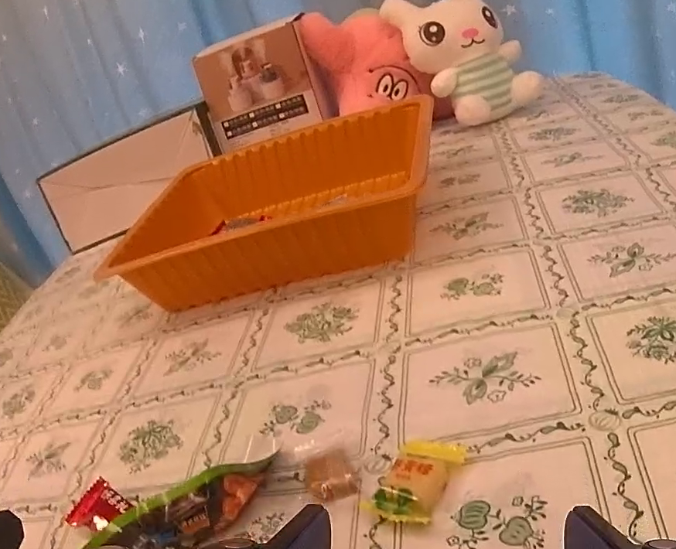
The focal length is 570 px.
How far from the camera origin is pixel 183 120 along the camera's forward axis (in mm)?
693

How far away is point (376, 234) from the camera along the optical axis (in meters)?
0.40

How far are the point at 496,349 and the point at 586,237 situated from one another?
0.417 ft

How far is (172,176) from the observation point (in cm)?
73.1

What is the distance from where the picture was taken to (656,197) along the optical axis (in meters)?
0.38

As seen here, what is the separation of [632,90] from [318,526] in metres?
0.69

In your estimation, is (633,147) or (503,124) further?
(503,124)

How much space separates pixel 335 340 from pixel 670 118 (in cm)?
40.5

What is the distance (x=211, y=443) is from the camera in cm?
31.4

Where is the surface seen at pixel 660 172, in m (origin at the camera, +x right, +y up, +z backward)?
(0.253, 0.092, -0.412)

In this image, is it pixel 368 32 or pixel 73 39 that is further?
pixel 73 39

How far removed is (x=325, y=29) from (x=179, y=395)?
486 millimetres

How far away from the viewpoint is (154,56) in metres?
1.04

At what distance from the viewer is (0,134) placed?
1307mm

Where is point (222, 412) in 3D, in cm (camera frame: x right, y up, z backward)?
(-7.0, -7.9, -33.5)

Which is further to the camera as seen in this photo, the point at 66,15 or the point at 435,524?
the point at 66,15

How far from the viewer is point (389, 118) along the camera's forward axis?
1.771 feet

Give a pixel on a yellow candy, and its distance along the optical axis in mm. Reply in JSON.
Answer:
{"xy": [414, 481], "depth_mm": 224}
